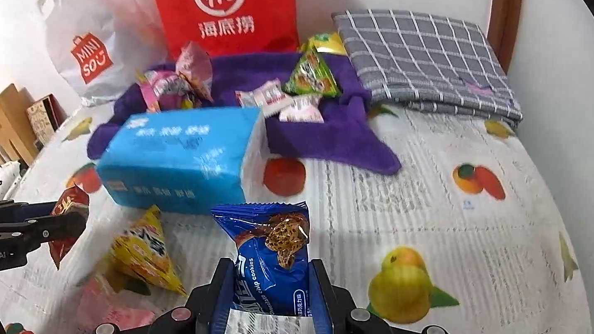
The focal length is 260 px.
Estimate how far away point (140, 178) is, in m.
0.202
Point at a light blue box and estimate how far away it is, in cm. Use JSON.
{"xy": [193, 160], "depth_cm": 18.7}
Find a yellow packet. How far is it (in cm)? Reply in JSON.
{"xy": [139, 252], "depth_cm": 16.7}
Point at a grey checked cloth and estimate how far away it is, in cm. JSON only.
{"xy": [419, 61], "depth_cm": 32.3}
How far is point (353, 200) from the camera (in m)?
0.222
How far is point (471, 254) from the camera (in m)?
0.171
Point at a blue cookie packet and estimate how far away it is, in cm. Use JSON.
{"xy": [271, 233], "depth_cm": 12.0}
